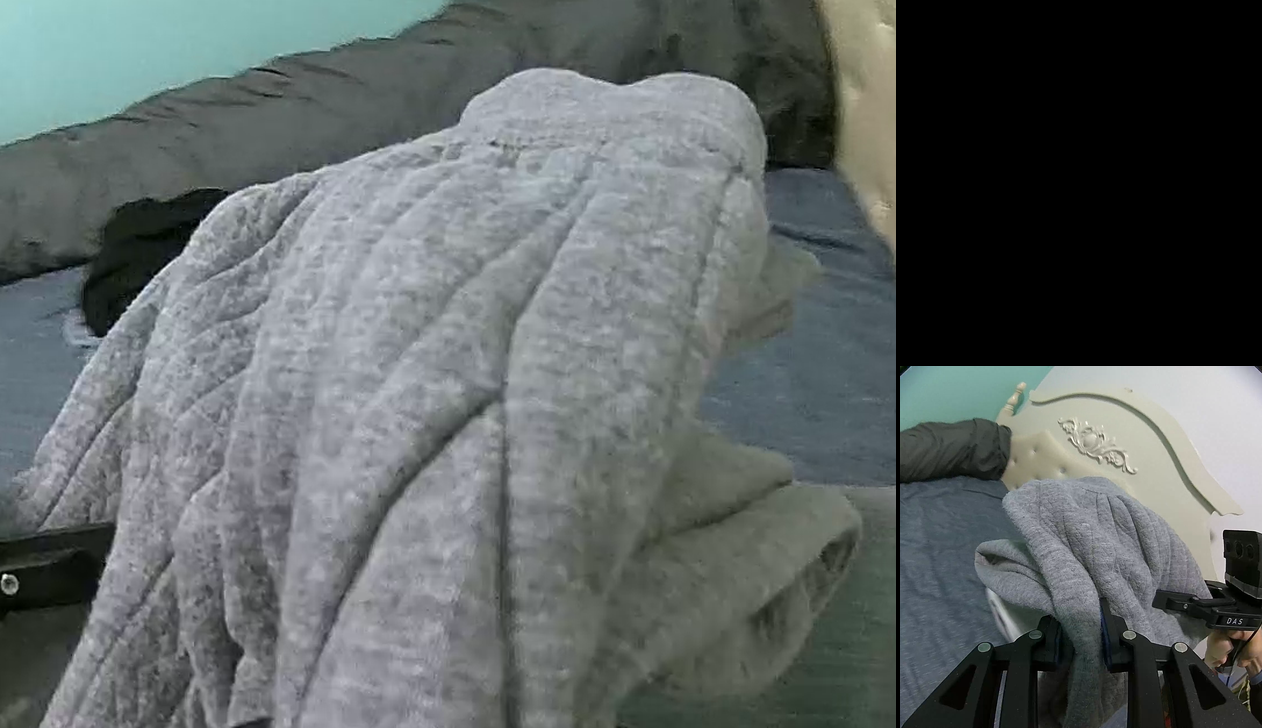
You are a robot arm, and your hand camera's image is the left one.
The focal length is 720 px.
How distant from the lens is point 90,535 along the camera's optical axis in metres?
0.135

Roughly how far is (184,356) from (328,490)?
0.231 feet

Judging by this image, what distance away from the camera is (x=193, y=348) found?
0.139m

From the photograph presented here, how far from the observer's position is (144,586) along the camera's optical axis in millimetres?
115

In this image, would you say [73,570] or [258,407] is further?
[73,570]

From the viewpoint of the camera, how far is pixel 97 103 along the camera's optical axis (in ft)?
4.213

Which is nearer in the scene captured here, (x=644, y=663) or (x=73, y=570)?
(x=644, y=663)

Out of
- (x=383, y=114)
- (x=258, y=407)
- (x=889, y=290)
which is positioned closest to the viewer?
(x=258, y=407)

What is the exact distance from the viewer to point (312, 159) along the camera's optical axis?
3.253ft

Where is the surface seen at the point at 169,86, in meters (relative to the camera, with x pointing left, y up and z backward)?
(0.531, 0.559, -1.247)

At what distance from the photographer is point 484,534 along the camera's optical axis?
7.3 cm

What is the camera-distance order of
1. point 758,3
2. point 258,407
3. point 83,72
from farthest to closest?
point 83,72
point 758,3
point 258,407

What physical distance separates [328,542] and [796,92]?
0.832 meters

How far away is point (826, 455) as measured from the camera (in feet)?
1.535

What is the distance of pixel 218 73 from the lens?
4.002 ft

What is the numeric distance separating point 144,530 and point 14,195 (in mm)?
1335

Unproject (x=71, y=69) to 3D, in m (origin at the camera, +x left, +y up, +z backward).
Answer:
(0.762, 0.644, -1.245)

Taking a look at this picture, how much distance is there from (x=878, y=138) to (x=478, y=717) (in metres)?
0.757

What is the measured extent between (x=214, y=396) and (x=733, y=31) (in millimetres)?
805

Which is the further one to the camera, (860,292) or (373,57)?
(373,57)

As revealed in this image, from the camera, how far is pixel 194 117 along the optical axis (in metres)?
1.119

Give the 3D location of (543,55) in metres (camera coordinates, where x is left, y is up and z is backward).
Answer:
(-0.122, 0.406, -0.863)

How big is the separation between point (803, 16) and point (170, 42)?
106.7 centimetres
